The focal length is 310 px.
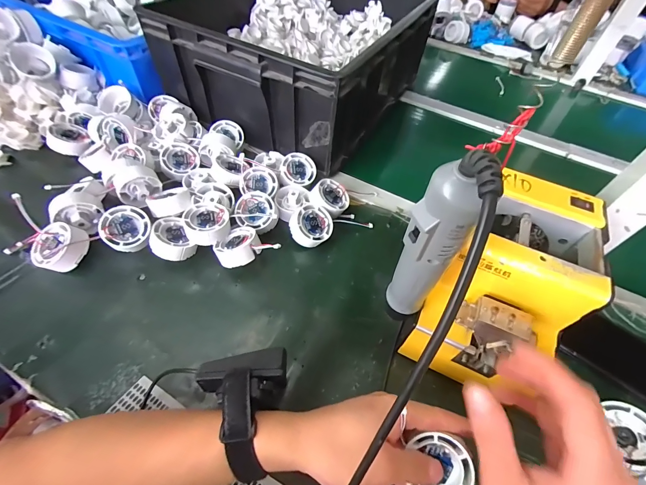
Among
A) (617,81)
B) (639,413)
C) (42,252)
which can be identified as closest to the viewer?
(639,413)

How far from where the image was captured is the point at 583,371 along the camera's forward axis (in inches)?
13.82

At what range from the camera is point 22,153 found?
1.707ft

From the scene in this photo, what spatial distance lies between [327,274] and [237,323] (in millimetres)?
124

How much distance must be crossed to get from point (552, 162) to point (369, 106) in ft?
2.15

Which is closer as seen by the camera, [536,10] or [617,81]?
[617,81]

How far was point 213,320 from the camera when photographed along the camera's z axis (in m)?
0.36

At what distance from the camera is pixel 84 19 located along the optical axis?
557mm

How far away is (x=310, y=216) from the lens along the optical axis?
42.1cm

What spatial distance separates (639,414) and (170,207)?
0.56 meters

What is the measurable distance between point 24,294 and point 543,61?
48.20 inches

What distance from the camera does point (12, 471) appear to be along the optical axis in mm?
219

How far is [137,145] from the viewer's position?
1.564 feet

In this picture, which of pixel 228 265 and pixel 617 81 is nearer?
pixel 228 265

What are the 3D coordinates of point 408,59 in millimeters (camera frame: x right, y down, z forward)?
(178, -380, 647)

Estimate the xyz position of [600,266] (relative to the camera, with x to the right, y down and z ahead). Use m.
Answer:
(0.234, 0.021, 0.259)

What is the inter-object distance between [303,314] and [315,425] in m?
0.14

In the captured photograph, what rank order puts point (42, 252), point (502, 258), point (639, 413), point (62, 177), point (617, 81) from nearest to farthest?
1. point (502, 258)
2. point (639, 413)
3. point (42, 252)
4. point (62, 177)
5. point (617, 81)

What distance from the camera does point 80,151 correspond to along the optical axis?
495 millimetres

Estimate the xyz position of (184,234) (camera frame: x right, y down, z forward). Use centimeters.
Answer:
(-17.3, -1.0, 40.0)

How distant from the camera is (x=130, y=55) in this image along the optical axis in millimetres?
502

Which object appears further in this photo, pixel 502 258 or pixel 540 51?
pixel 540 51

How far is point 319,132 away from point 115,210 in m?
0.29
